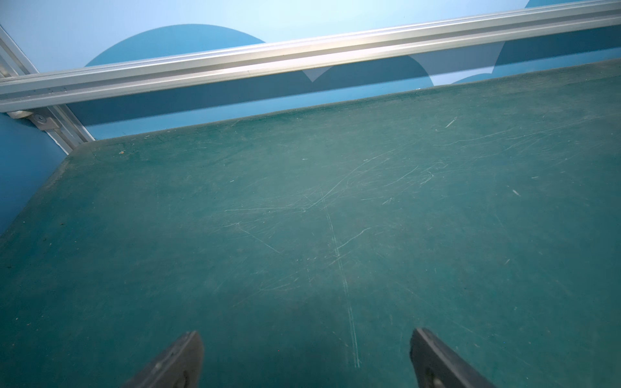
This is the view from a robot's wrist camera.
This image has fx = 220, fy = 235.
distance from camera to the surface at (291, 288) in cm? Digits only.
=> 17.4
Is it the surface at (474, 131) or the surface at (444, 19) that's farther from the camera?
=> surface at (444, 19)
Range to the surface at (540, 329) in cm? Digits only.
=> 14.6
